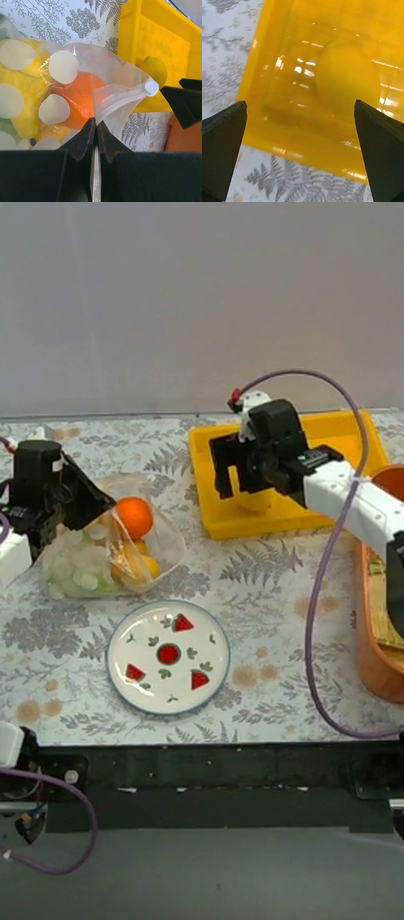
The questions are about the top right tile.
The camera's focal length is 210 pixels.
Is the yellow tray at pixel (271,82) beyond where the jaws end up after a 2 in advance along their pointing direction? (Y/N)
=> Y
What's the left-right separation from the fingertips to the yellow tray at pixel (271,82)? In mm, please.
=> Left: 37 mm
